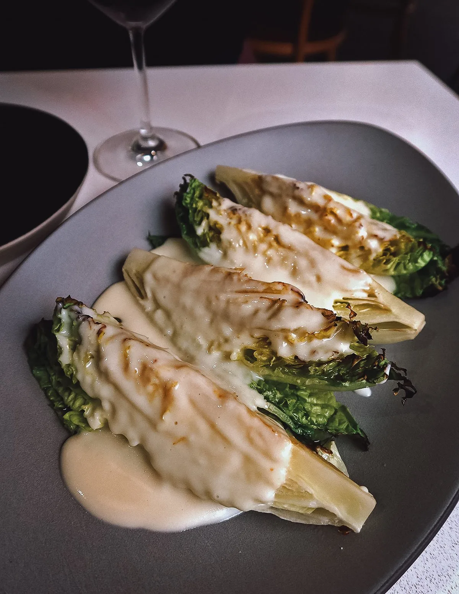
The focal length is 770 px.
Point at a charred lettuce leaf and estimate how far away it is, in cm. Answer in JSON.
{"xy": [321, 370], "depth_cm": 35.8}
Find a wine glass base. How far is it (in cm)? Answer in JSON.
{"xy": [138, 161], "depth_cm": 50.6}
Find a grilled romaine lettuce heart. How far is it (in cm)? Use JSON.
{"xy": [191, 423], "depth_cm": 33.4}
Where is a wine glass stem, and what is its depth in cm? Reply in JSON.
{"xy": [142, 89], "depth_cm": 48.8}
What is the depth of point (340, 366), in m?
0.356
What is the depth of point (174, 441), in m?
0.331
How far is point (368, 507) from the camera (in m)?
0.315
